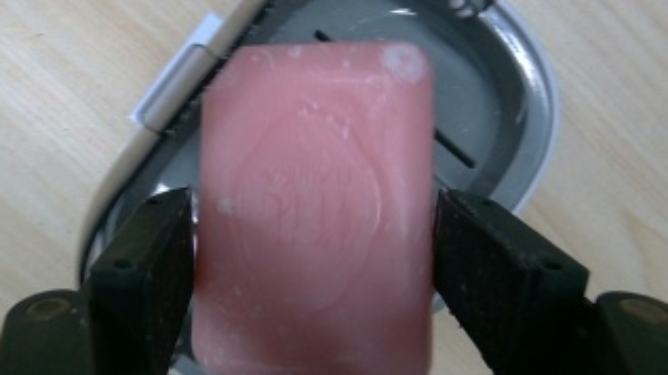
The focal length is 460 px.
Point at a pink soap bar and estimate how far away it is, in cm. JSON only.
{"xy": [312, 300], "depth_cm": 9.0}
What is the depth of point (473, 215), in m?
0.086
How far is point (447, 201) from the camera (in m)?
0.094
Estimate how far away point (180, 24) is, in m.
0.156
